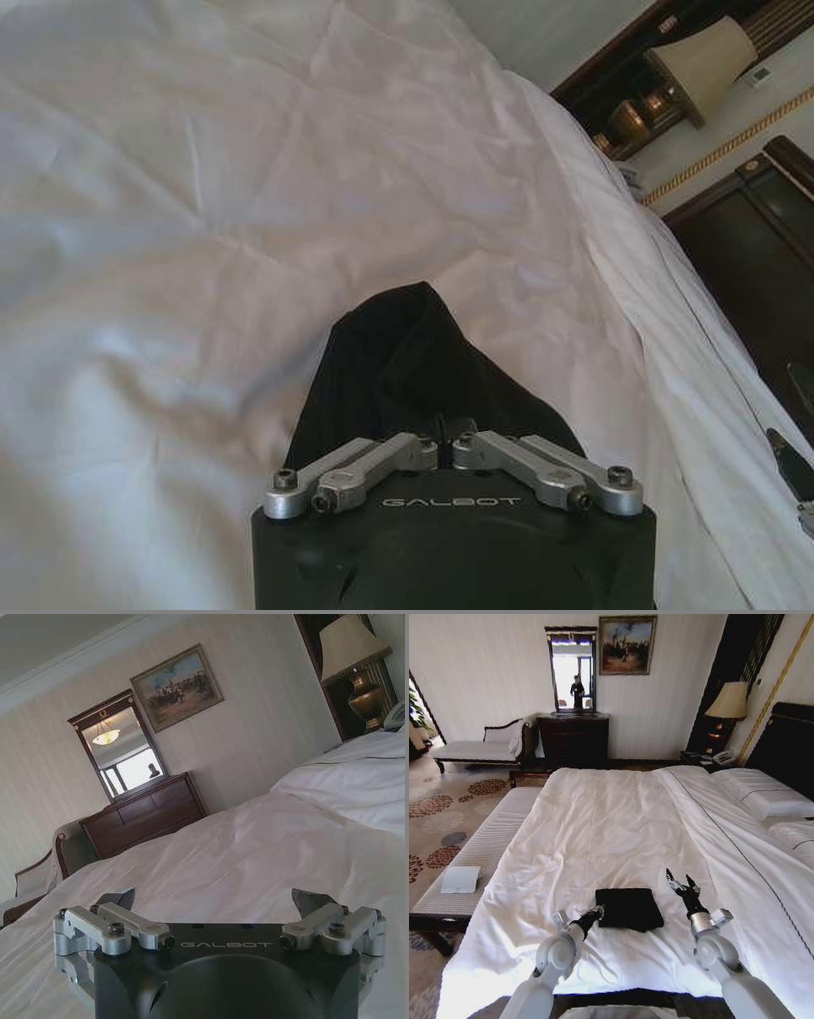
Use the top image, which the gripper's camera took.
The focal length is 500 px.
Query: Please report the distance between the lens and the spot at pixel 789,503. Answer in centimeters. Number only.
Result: 62.0
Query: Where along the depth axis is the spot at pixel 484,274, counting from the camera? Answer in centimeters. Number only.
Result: 50.8
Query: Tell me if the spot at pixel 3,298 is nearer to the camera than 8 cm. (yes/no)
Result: no
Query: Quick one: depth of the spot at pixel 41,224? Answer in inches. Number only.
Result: 7.7
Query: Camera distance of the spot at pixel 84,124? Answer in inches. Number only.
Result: 9.0
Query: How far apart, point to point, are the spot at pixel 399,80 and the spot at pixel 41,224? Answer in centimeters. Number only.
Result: 50.9
